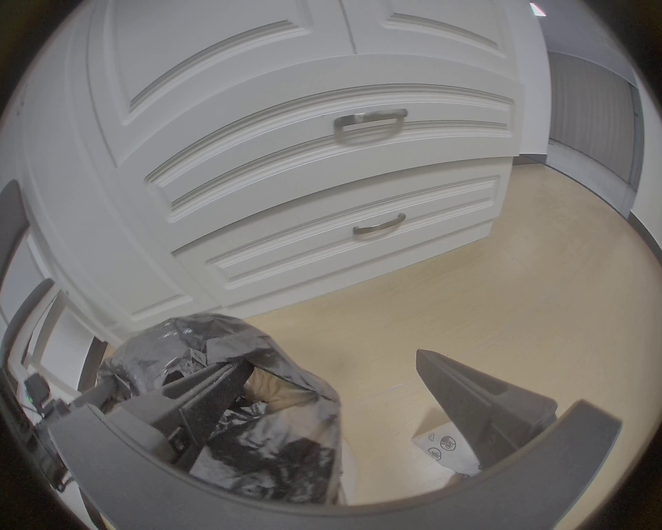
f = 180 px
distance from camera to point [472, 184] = 313 mm
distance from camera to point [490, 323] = 291 mm
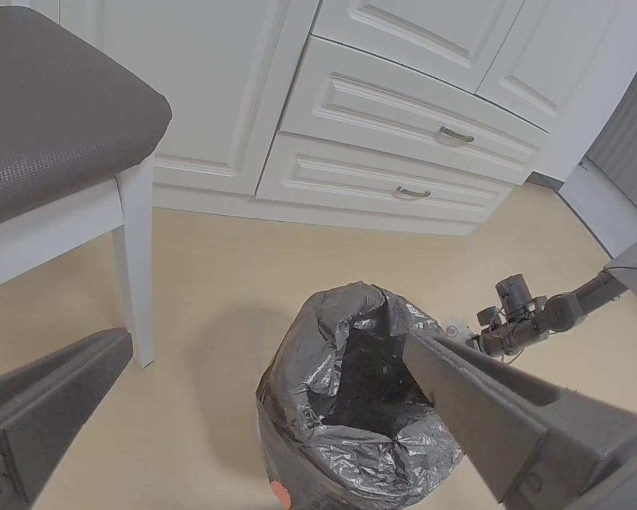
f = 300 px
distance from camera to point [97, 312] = 443 mm
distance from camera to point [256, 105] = 476 mm
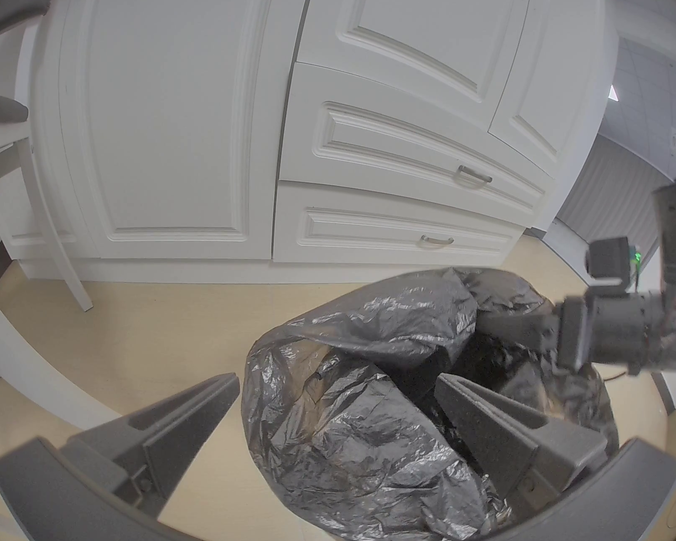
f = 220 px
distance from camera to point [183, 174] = 290 mm
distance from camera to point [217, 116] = 249 mm
